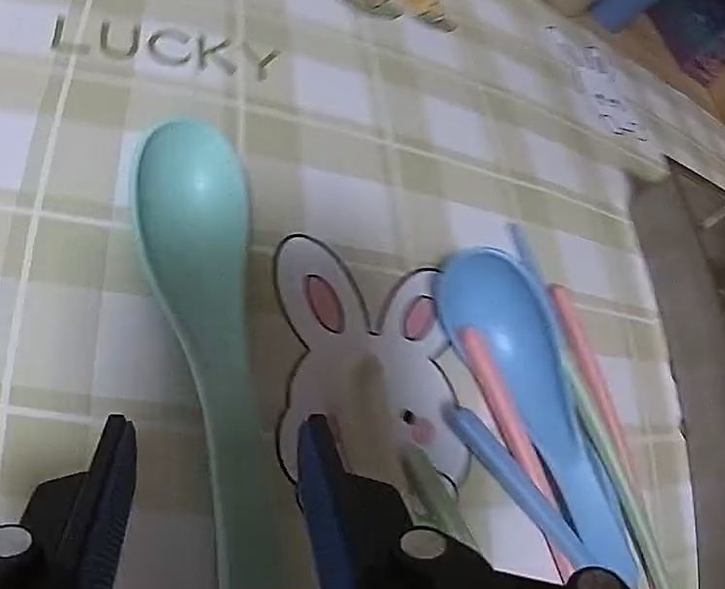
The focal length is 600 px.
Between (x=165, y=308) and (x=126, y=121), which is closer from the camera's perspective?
(x=165, y=308)

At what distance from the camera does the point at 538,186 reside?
0.289 m

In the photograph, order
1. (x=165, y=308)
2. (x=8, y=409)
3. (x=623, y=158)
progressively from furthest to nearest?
(x=623, y=158) → (x=165, y=308) → (x=8, y=409)

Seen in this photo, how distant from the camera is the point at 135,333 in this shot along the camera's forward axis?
160mm

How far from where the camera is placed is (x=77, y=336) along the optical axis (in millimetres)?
151

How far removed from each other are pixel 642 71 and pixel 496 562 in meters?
0.448

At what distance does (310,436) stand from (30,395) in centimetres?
8.1

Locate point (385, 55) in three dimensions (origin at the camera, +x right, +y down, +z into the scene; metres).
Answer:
(0.015, -0.115, 0.277)

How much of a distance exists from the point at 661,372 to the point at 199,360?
9.25 inches

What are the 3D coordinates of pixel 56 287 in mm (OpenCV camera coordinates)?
(-86, -2, 154)

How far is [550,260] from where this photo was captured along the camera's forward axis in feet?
0.879

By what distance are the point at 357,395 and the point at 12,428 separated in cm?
10.3

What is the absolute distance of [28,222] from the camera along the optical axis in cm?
15.7

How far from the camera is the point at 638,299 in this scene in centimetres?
29.6

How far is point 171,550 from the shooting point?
0.462ft

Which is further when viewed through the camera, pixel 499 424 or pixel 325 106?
pixel 325 106

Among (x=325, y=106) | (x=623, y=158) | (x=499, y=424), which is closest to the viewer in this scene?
(x=499, y=424)

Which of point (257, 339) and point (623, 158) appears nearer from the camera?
point (257, 339)

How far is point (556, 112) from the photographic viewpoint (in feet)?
1.107

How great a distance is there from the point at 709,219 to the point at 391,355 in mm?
274

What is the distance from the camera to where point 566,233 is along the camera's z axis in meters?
0.285

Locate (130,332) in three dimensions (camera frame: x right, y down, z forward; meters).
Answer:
(-0.065, 0.011, 0.160)

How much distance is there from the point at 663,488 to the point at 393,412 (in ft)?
0.512
